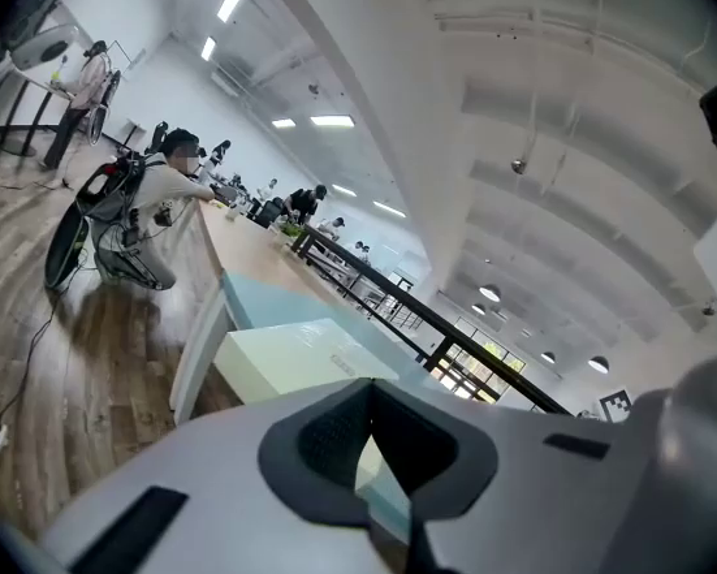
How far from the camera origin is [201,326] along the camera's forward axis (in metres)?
0.414

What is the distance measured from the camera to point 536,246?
2.699 meters

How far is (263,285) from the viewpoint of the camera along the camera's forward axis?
19.63 inches

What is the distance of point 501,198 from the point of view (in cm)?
255.3

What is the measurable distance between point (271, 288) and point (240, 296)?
0.518 ft

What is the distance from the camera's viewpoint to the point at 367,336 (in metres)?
0.792

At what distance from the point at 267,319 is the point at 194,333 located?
0.257 metres

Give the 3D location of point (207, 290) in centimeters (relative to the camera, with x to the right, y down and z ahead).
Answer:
(-38.3, 1.0, 43.5)

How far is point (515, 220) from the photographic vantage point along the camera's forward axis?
104.69 inches

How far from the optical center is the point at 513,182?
2.204 meters

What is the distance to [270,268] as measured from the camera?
696 millimetres

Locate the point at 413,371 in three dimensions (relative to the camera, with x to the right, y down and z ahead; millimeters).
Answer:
(215, 338, 726)

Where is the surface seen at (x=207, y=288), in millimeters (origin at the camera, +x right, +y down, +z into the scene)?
(-386, 3, 438)

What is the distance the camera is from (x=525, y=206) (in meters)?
2.338
